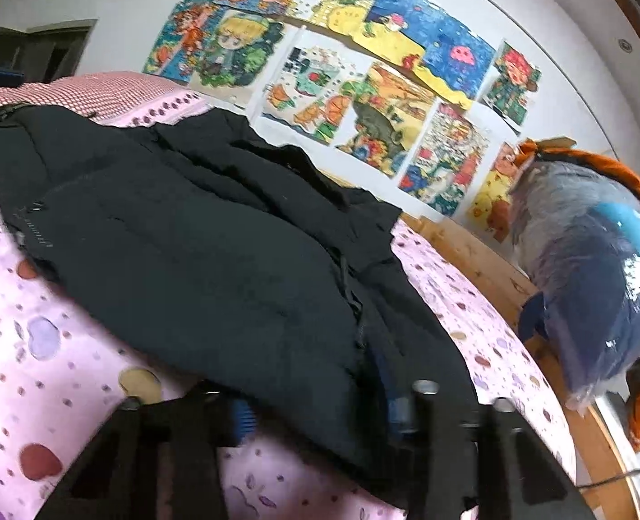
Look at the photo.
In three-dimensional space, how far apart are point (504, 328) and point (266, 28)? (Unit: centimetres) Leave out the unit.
106.3
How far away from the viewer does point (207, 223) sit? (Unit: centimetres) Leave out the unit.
17.3
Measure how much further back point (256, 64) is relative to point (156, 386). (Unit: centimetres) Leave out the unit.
66.7
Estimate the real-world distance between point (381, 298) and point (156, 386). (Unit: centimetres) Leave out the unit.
21.9
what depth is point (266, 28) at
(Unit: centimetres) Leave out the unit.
69.3
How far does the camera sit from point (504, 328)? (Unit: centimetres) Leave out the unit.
33.6
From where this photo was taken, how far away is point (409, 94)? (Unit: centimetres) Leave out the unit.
79.9
